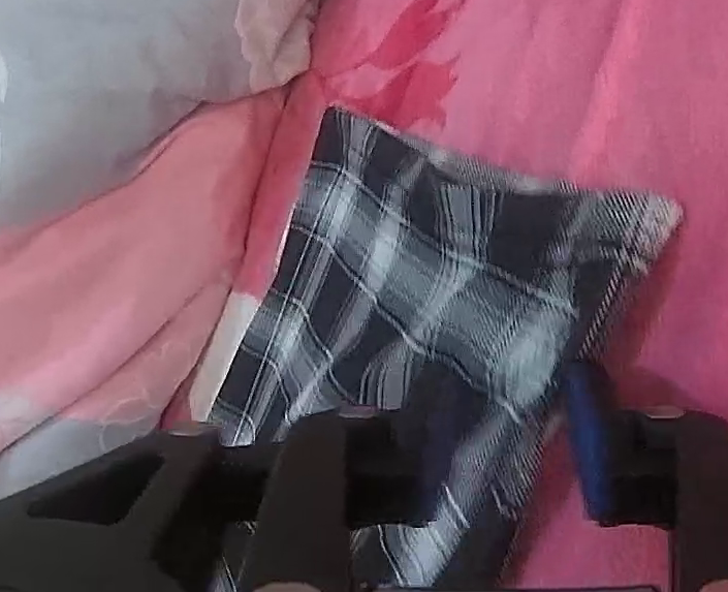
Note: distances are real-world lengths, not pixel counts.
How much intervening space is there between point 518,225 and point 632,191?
0.143 feet

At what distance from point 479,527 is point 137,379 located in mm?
278

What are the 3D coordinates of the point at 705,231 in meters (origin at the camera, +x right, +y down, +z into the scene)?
(0.072, -0.013, 0.153)

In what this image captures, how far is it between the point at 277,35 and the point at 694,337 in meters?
0.317

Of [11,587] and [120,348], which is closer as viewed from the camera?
[11,587]

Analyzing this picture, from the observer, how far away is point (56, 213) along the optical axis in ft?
1.233

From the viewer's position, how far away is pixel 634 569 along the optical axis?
143 mm

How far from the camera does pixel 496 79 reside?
25.4 centimetres

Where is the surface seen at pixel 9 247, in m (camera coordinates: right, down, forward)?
(-0.184, -0.019, 0.371)

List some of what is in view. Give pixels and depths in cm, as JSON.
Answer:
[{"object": "trouser cuff", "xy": [457, 271], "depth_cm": 23.5}]

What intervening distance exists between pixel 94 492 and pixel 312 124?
330 millimetres

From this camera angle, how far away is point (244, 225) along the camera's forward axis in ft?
1.399

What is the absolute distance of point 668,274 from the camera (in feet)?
0.525

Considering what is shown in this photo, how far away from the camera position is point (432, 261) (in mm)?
251

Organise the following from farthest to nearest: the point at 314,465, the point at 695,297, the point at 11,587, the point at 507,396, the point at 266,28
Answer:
the point at 266,28
the point at 507,396
the point at 695,297
the point at 314,465
the point at 11,587

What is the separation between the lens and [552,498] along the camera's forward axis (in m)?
0.171

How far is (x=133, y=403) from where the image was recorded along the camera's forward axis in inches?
16.62

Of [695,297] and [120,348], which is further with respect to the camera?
[120,348]
